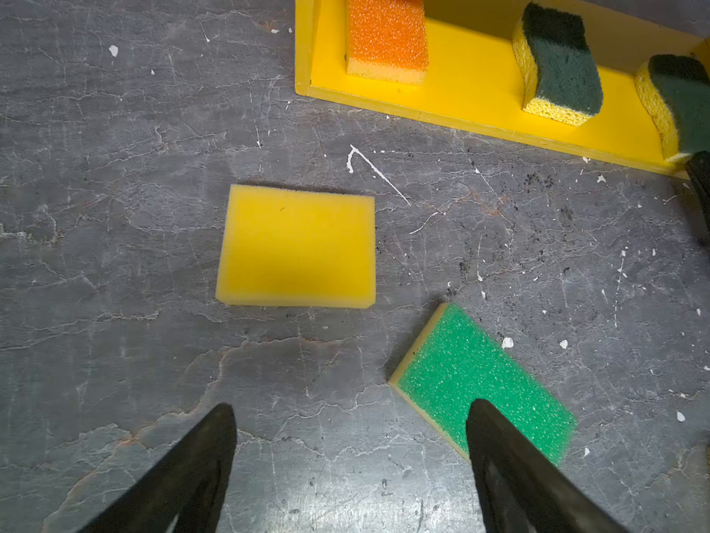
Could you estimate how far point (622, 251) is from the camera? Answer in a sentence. From where the picture was taken, point (622, 251) is about 28.1 centimetres away.
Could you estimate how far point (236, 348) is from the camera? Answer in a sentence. From where the picture was taken, point (236, 348) is about 19.9 centimetres away.
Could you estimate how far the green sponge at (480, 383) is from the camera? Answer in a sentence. From where the picture was taken, the green sponge at (480, 383) is about 20.6 centimetres away.
